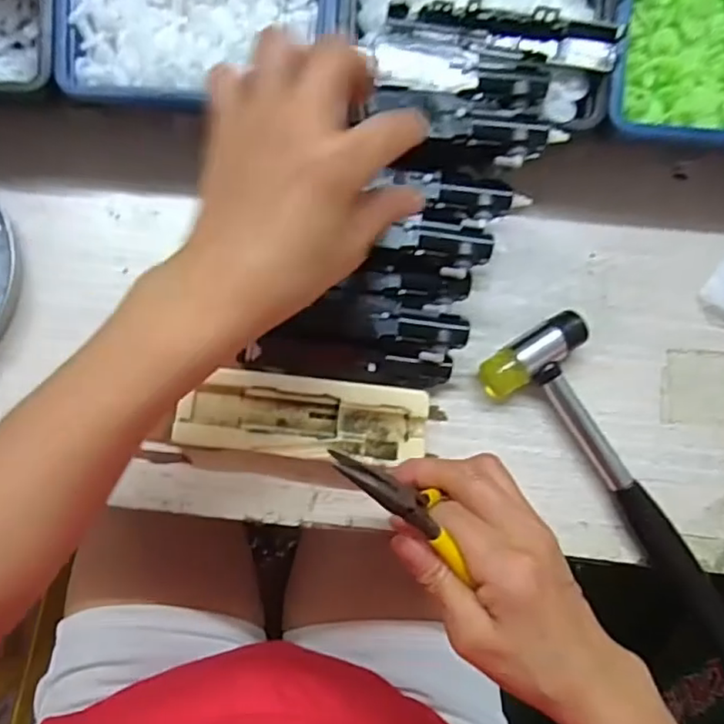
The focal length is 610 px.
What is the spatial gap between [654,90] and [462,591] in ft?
0.969

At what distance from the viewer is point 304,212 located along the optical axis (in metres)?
0.231

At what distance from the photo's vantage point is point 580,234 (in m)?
0.391

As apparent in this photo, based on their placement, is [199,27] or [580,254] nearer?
[199,27]

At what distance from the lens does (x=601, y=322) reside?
0.386 m

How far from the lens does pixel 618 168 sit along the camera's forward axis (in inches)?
16.53

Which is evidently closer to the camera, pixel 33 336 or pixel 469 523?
pixel 469 523

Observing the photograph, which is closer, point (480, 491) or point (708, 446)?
point (480, 491)

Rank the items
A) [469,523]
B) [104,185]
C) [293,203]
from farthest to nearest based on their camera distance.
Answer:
[104,185] → [469,523] → [293,203]

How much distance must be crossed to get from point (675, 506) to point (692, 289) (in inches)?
5.15

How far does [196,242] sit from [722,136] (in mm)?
292

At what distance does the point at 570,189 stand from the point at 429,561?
281 mm

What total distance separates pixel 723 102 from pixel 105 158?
0.351 metres

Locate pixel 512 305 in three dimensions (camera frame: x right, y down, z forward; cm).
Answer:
(9.0, -3.2, 38.3)

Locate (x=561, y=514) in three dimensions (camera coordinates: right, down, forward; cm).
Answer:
(11.5, 9.1, 36.0)

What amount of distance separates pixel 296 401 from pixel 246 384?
30mm

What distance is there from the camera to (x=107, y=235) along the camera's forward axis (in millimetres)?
362

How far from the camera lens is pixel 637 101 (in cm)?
36.5

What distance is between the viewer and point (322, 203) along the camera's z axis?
0.762 ft

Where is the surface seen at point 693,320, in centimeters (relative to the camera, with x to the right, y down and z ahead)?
(19.9, -2.2, 39.1)

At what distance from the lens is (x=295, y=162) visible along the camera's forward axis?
230 millimetres

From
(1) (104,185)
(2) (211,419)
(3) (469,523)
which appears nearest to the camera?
(3) (469,523)

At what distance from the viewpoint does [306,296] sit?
24.3 cm
